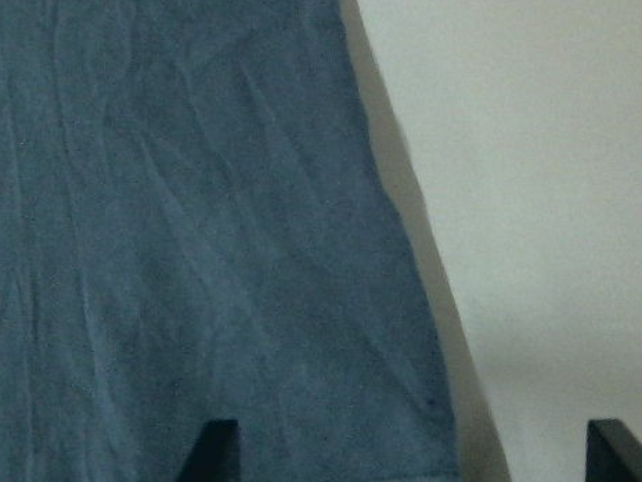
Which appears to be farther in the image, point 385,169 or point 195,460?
point 385,169

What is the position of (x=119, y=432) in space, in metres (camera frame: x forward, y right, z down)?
(0.233, -0.070, 0.067)

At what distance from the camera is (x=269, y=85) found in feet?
0.728

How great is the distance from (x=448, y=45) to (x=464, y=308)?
82mm

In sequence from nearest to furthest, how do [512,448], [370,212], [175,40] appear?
[512,448]
[370,212]
[175,40]

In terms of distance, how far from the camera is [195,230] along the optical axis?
0.227 metres

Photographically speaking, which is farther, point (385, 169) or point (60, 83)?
point (60, 83)

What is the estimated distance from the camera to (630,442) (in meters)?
0.127

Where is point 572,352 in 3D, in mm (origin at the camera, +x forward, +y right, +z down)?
(171, 68, 30)

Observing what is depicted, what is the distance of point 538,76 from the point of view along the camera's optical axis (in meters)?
0.182

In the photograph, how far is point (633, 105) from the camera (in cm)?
16.9

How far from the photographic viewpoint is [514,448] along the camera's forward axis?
17.7 centimetres

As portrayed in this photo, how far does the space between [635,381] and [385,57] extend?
0.400 feet

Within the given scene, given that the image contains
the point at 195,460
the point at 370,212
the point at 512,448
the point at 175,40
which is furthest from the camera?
the point at 175,40

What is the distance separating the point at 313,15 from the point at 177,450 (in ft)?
0.508

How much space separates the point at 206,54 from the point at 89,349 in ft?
0.386

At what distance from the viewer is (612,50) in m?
0.173

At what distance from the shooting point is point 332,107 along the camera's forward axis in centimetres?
20.9

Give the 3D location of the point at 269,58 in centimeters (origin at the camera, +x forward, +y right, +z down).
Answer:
(22.4, -1.8, -6.4)

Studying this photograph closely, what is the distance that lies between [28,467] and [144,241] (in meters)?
0.098

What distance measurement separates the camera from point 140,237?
239 mm

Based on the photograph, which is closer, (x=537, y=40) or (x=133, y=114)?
(x=537, y=40)

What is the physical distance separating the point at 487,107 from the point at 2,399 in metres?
0.216
